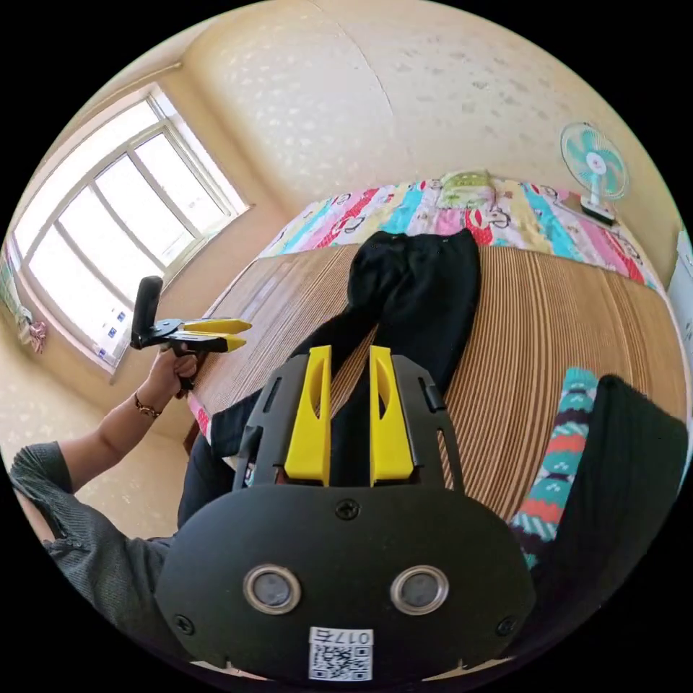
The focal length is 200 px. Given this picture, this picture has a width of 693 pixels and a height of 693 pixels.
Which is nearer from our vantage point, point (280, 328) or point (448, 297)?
point (448, 297)

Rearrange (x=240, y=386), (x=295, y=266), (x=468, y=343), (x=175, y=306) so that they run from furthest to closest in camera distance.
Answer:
1. (x=175, y=306)
2. (x=295, y=266)
3. (x=240, y=386)
4. (x=468, y=343)

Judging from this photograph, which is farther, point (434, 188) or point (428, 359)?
point (434, 188)

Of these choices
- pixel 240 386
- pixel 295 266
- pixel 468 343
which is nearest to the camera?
pixel 468 343

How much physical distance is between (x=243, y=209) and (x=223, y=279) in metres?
0.71

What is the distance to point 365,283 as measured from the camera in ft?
1.83

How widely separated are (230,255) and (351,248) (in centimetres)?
138.4

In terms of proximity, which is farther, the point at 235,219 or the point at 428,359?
the point at 235,219

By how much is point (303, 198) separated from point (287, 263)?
106.6cm

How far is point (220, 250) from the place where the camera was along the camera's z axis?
1430 mm

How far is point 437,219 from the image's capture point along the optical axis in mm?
654

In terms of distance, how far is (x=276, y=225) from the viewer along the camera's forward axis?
172.2cm

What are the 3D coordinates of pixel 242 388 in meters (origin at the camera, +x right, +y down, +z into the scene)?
(-0.346, 0.107, 0.605)

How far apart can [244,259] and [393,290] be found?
5.550 feet

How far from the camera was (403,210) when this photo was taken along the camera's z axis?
78.5 centimetres

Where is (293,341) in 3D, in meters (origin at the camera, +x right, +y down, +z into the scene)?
(-0.170, -0.044, 0.615)

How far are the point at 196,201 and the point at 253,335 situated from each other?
1.76 metres

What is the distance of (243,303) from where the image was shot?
930mm

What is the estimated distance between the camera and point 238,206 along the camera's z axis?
1.46 metres

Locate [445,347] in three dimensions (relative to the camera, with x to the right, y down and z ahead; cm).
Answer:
(20.1, -1.6, 38.5)

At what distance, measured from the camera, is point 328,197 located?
1.36 m

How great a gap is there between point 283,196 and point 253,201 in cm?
29.6

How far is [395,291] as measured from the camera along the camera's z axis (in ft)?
1.66
